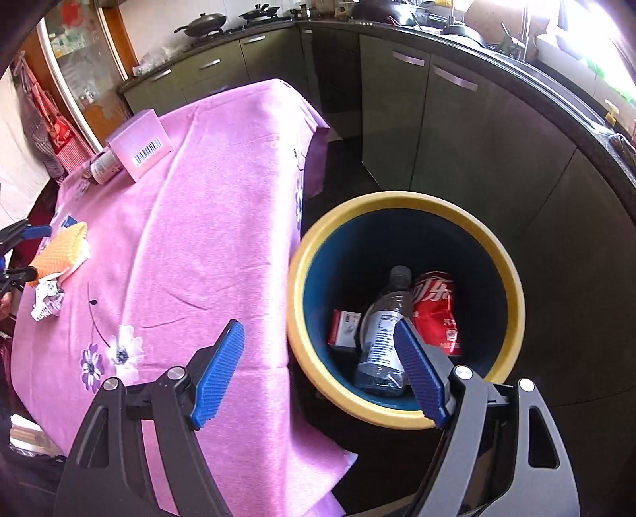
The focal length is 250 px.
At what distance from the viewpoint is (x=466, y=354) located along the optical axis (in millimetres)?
217

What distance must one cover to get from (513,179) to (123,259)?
61.8cm

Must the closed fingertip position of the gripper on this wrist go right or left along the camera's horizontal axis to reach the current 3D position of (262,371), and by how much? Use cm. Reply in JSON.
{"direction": "left", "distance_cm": 3.3}

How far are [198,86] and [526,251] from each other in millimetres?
1874

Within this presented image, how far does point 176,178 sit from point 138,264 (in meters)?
0.116

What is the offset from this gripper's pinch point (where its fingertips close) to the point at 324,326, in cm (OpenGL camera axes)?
(1.0, -4.6, -17.9)

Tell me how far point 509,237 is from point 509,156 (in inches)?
6.85

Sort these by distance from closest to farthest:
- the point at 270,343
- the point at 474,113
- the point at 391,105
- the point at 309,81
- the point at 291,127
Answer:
1. the point at 270,343
2. the point at 291,127
3. the point at 474,113
4. the point at 391,105
5. the point at 309,81

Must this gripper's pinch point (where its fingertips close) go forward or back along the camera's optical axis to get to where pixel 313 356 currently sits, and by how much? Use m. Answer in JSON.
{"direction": "forward", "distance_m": 0.050}

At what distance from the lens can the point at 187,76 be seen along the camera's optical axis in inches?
43.36

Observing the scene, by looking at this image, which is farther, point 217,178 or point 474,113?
point 474,113

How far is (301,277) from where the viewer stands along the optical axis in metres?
0.214

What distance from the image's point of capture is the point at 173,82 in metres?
1.092

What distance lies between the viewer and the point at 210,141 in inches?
10.79

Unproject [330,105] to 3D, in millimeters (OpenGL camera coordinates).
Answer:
(85, 899, -1215)

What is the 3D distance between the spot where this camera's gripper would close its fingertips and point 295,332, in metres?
0.061

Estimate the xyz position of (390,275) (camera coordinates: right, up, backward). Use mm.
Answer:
(104, -18, -333)

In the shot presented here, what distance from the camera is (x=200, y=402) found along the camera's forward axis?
63 millimetres

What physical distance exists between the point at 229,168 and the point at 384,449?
2.713ft

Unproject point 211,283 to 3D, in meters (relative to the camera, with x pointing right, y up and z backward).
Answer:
(-0.075, -0.016, -0.167)

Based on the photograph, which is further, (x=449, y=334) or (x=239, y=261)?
(x=449, y=334)

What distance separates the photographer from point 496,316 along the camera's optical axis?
0.638 feet

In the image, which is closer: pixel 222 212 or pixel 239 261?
pixel 239 261

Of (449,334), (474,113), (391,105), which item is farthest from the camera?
(391,105)

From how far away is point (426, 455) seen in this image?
21.40 inches

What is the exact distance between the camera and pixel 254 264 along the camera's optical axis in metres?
0.169

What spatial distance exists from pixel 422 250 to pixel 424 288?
4.9 cm
